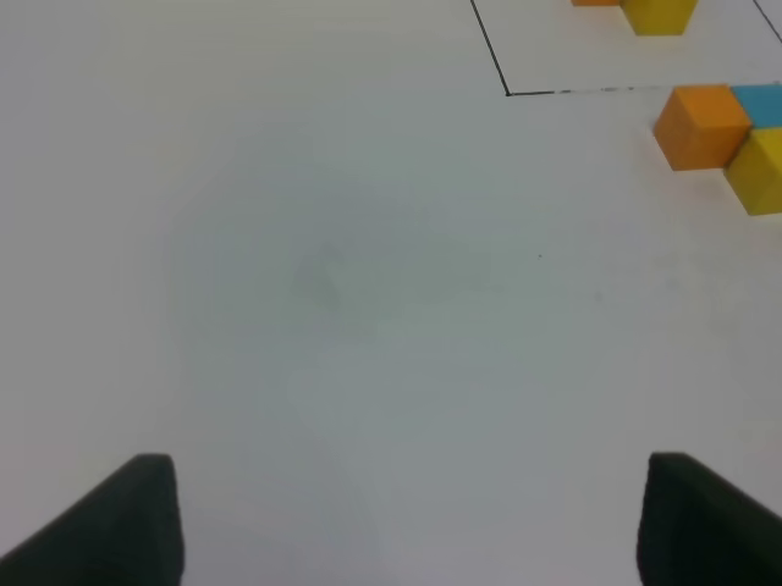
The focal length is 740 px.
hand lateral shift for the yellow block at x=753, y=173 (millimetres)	222 to the right
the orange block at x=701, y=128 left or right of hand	right
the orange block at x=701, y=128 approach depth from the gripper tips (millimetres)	366
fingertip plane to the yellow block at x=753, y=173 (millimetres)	359
